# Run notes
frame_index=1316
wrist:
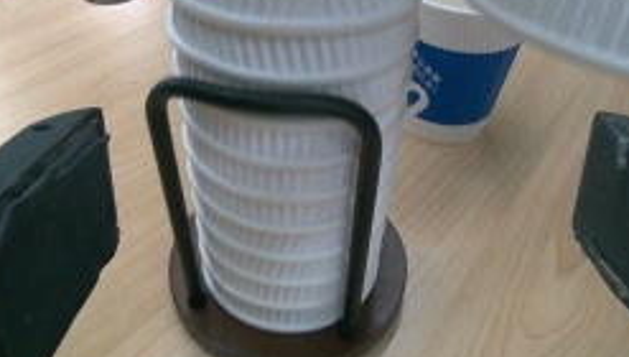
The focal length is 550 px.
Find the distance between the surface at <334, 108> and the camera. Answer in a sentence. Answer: The surface at <334, 108> has a depth from the camera of 5.8 inches.
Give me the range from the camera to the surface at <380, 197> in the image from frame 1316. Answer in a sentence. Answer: The surface at <380, 197> in the image from frame 1316 appears at a camera distance of 7.8 inches.
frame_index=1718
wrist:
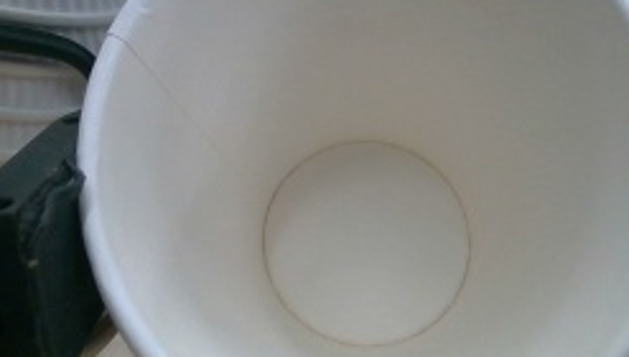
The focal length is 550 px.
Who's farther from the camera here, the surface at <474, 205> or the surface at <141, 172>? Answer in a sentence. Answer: Between the surface at <474, 205> and the surface at <141, 172>, the greater distance from the camera belongs to the surface at <474, 205>.
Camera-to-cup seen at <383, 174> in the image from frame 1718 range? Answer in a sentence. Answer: The camera's distance to the cup seen at <383, 174> in the image from frame 1718 comes out to 5.6 inches.
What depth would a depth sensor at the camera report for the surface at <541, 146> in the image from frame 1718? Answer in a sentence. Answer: The surface at <541, 146> in the image from frame 1718 lies at roughly 4.0 inches from the camera.
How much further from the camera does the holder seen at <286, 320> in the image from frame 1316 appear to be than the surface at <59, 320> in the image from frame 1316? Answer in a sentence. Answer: The holder seen at <286, 320> in the image from frame 1316 is farther from the camera than the surface at <59, 320> in the image from frame 1316 by 5.5 inches.
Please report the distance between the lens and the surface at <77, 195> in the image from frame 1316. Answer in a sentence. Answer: The distance from the camera to the surface at <77, 195> in the image from frame 1316 is 3.4 inches.
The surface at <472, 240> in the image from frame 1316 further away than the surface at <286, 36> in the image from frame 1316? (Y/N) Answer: Y
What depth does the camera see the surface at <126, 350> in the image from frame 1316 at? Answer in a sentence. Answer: The surface at <126, 350> in the image from frame 1316 sits 9.1 inches from the camera.
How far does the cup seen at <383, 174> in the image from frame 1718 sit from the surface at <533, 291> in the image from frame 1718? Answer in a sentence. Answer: The vector from the surface at <533, 291> in the image from frame 1718 to the cup seen at <383, 174> in the image from frame 1718 has a length of 2.2 inches.
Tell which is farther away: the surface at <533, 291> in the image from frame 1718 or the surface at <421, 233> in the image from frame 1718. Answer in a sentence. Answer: Of the surface at <533, 291> in the image from frame 1718 and the surface at <421, 233> in the image from frame 1718, the one farther from the camera is the surface at <421, 233> in the image from frame 1718.
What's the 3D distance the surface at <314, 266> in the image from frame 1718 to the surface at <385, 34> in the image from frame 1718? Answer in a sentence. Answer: As the crow flies, the surface at <314, 266> in the image from frame 1718 to the surface at <385, 34> in the image from frame 1718 is 2.3 inches.
